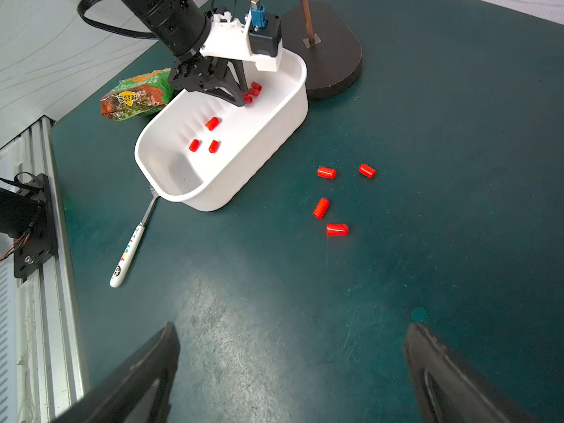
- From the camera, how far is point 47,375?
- roughly 311 millimeters
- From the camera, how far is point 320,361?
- roughly 236 millimeters
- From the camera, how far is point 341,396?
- roughly 220 millimeters
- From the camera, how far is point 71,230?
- roughly 410 millimeters
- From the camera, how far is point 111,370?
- roughly 291 millimeters
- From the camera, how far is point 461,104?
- roughly 304 millimeters
